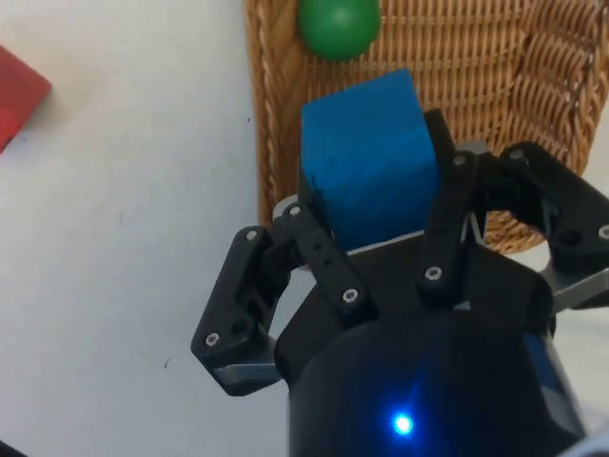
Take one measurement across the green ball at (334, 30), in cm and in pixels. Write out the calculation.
True size ≈ 4.0 cm
Opposite edges: (299, 30), (378, 30)
Size in pixels = 378 - 299 = 79 px
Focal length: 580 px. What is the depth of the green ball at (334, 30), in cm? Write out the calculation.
Distance from the camera = focal length · true size / size in pixels = 580 · 4.0 / 79 = 29.4 cm
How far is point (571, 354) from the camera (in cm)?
54.6
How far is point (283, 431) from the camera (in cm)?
62.2
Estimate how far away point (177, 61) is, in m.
0.35
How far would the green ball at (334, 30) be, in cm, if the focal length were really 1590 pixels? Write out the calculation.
Distance from the camera = focal length · true size / size in pixels = 1590 · 4.0 / 79 = 80.5 cm
